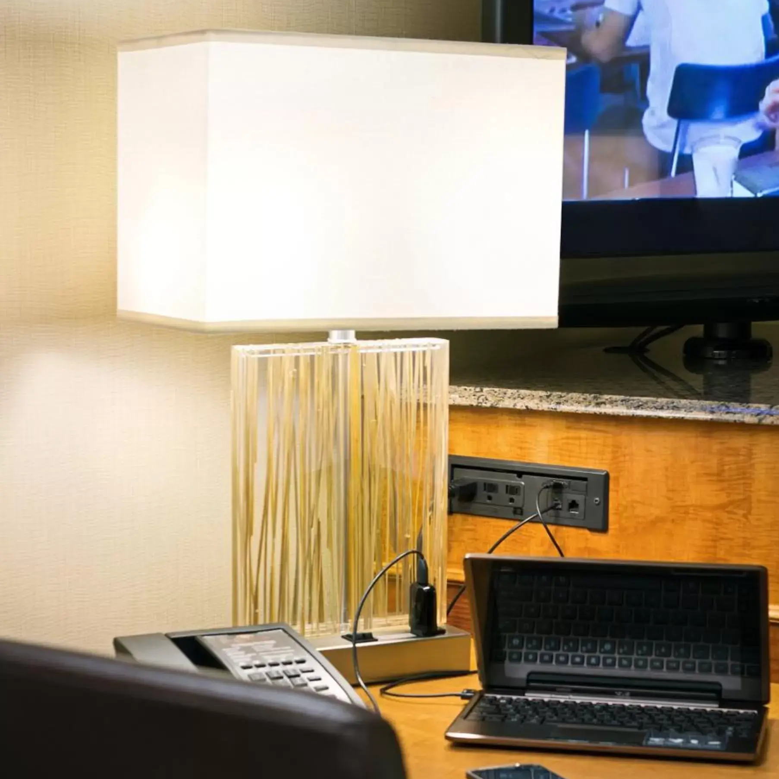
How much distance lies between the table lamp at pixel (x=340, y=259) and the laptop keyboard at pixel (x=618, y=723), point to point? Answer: 47 centimetres.
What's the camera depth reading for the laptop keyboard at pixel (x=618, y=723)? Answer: 211 centimetres.
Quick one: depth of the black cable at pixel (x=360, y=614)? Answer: 230 centimetres.
